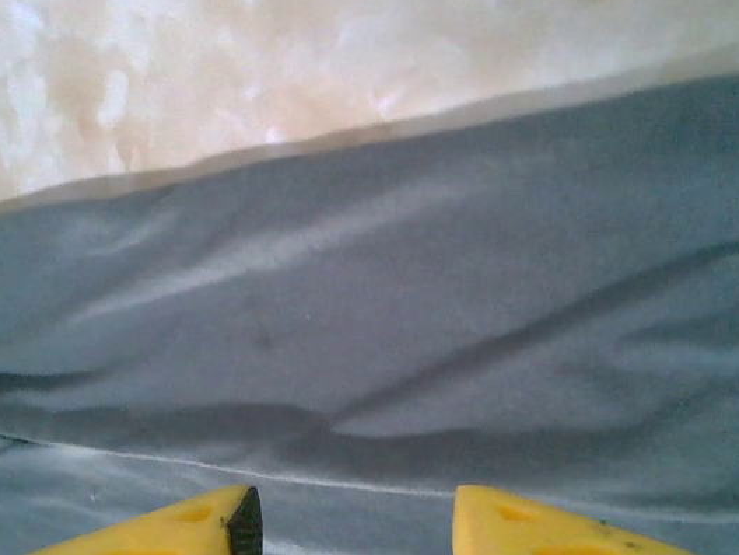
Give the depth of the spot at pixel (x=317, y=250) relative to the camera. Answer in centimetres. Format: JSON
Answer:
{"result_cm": 20.4}
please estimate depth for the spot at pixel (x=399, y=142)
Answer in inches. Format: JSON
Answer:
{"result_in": 7.3}
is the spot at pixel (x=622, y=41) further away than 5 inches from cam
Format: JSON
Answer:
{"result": true}
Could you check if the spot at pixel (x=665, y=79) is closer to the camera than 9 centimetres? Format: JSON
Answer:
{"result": false}
